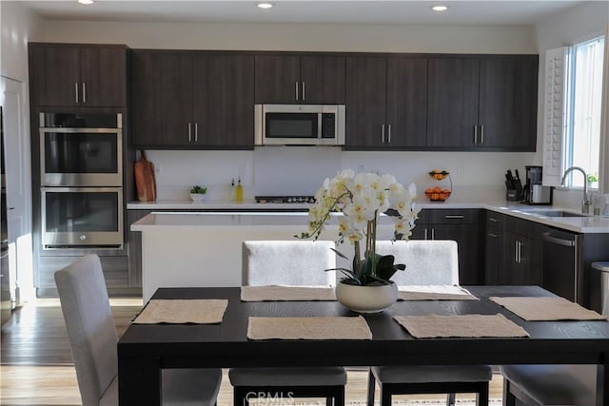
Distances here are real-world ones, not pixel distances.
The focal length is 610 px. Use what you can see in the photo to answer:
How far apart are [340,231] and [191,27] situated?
4418 mm

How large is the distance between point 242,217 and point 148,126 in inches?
88.9

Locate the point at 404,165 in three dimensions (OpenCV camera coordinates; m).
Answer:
(1.01, -0.37, 6.14)

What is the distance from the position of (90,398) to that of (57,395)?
136 cm

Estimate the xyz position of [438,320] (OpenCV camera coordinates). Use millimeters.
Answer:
(445, 393, 2035)

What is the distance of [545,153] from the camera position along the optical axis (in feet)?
17.9

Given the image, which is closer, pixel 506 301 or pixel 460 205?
pixel 506 301

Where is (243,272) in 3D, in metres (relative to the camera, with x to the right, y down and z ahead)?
(-0.28, 0.32, 2.78)

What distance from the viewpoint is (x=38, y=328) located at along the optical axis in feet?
14.7

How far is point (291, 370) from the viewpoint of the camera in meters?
2.32

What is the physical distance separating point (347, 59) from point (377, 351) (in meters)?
4.29

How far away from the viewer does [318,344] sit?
182cm

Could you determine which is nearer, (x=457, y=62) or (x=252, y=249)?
(x=252, y=249)

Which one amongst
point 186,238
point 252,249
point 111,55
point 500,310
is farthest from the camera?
point 111,55

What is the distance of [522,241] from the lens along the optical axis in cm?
472

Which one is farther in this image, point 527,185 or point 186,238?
point 527,185

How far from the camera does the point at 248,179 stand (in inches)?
239

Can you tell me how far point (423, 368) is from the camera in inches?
91.4

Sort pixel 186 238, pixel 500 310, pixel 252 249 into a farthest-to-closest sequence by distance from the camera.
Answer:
1. pixel 186 238
2. pixel 252 249
3. pixel 500 310

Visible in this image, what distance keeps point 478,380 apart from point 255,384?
2.75ft

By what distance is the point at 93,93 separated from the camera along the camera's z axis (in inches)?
213

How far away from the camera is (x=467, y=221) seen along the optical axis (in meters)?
5.60

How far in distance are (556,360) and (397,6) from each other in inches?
156
